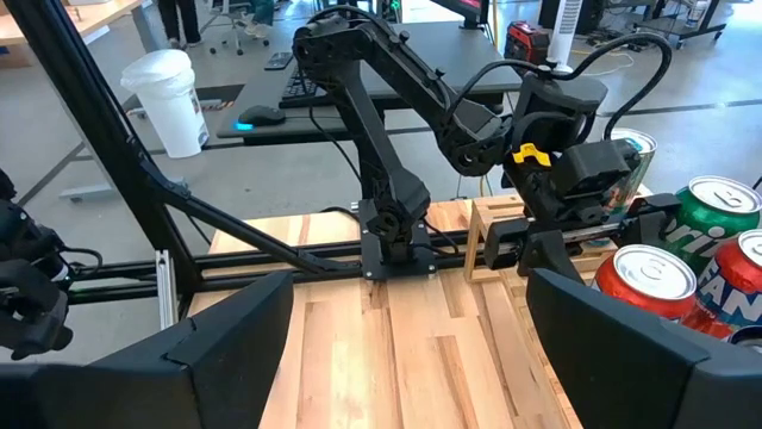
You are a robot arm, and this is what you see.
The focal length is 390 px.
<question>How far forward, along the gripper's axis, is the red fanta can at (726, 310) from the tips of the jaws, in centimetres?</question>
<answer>16.8 centimetres</answer>
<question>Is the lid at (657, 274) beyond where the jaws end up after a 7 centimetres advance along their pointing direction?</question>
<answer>Yes</answer>
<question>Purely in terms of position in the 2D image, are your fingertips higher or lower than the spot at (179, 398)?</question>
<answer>Higher</answer>
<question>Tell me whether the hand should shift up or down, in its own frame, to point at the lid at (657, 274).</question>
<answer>Down</answer>
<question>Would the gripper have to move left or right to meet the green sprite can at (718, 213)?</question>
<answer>Right</answer>
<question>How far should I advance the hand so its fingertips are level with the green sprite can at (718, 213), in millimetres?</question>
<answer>218 millimetres</answer>
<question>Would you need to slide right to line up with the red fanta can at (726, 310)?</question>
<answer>Yes</answer>
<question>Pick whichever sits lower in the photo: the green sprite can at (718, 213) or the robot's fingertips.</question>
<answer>The robot's fingertips</answer>
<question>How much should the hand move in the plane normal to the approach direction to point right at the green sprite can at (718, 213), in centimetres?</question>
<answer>Right by 28.6 centimetres and down by 5.9 centimetres</answer>
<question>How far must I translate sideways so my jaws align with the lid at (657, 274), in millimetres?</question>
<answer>Right by 196 millimetres</answer>
